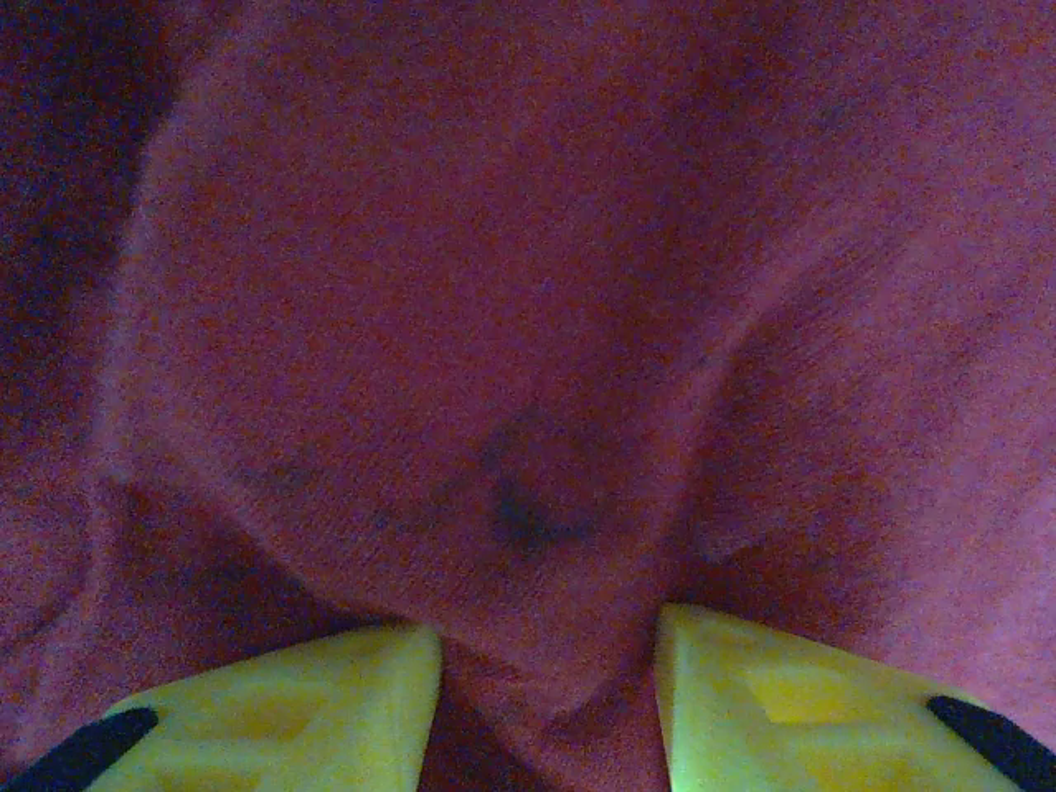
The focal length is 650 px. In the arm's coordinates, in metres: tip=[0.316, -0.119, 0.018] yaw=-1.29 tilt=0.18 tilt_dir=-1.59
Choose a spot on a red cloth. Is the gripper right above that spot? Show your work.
Red cloth: at (515, 329)
Where the gripper would land: (539, 636)
Offset right in the picture ≈ -0.002 m
Offset up in the picture ≈ 0.047 m
Picture right, in the arm's axes = (cos(yaw), sin(yaw)) = (cos(-1.29), sin(-1.29)) = (0.277, -0.961)
Picture up, in the arm's axes = (-sin(yaw), cos(yaw)) = (0.961, 0.277)
Move = offset right × picture right + offset up × picture up = -0.002 × (0.277, -0.961) + 0.047 × (0.961, 0.277) = (0.045, 0.015) m
New position = tip + move = (0.316, -0.119) + (0.045, 0.015) = (0.361, -0.104) m
Distance to move = √(0.045² + 0.015²) = 0.047 m
Lined up (within 0.02 m)? 0.047 ≥ 0.02, so no
